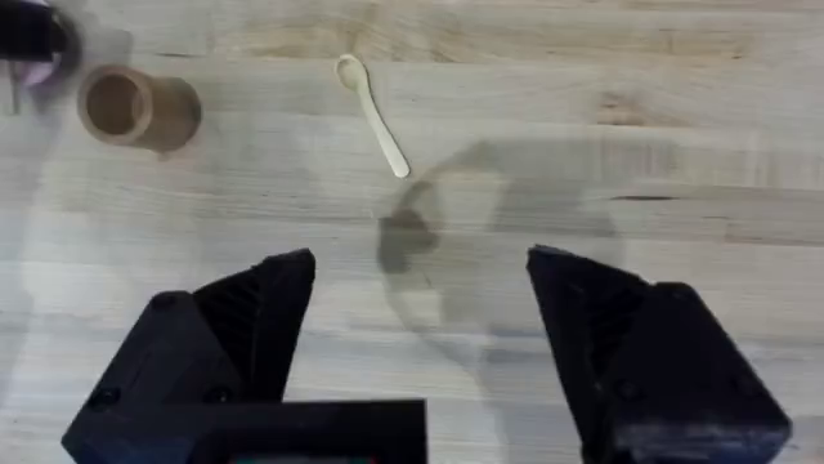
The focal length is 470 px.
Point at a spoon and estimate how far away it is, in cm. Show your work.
Position in the image: (350, 70)
Edges: (343, 56), (404, 177)
Size in pixels = sqrt((404 - 343)^2 + (177 - 56)^2) = 136 px
Real size: about 11.1 cm
Depth = focal length * real size / size in pixels = 470 * 11.1 / 136 = 38.4 cm
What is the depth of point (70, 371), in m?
0.421
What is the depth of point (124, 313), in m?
0.414
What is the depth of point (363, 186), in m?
0.396
